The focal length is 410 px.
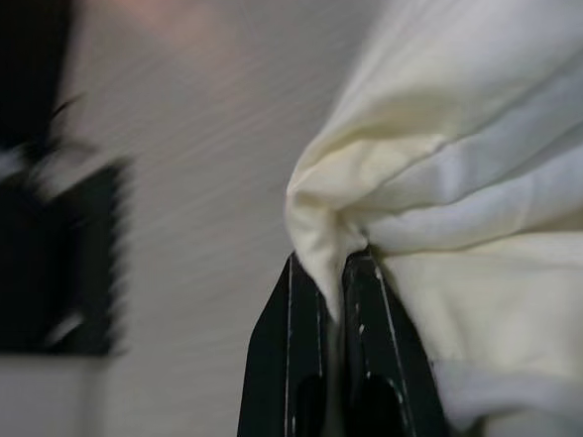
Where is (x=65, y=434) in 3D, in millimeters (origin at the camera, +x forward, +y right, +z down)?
(917, -503, 482)

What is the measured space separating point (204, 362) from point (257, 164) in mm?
391

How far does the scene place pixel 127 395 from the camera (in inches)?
33.26

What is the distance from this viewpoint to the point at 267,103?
0.820m

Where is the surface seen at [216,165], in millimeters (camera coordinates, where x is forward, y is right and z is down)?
(848, -156, -110)

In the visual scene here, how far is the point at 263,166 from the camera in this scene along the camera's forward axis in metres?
0.789

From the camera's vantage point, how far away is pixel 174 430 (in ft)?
2.567

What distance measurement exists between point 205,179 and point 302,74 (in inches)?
11.55

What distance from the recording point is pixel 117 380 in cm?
86.3

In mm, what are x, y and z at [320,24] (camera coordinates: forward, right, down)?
(802, 59, -392)

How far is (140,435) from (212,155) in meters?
0.587

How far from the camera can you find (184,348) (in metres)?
0.799

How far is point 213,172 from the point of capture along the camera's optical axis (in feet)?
2.778

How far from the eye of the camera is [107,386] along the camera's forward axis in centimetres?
87.1

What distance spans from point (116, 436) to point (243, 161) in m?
0.624

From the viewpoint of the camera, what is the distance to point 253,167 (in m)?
0.800

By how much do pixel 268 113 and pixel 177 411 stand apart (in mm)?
608

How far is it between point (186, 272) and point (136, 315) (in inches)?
6.25
